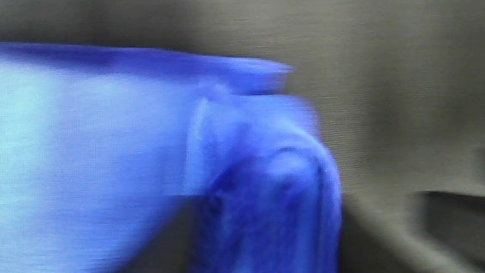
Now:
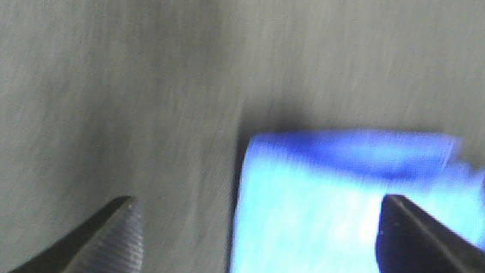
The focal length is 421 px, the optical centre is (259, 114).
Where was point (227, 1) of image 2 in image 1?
out of view
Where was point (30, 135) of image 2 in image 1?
out of view
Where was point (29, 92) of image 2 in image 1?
out of view
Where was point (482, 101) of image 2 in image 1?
[295, 44]
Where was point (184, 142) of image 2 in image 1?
out of view
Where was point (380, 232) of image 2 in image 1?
on the gripper
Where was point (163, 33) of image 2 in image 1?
out of view
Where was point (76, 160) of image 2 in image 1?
out of view
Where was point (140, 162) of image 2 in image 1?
out of view
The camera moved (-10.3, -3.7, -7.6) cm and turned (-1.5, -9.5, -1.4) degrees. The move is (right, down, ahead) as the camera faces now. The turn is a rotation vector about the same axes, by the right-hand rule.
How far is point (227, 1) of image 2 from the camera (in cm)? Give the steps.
In image 1: out of view, so can't triangulate
Estimated depth ≈ 25.2 cm
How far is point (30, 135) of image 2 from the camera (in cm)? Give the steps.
In image 1: out of view, so can't triangulate
Estimated depth ≈ 22.4 cm
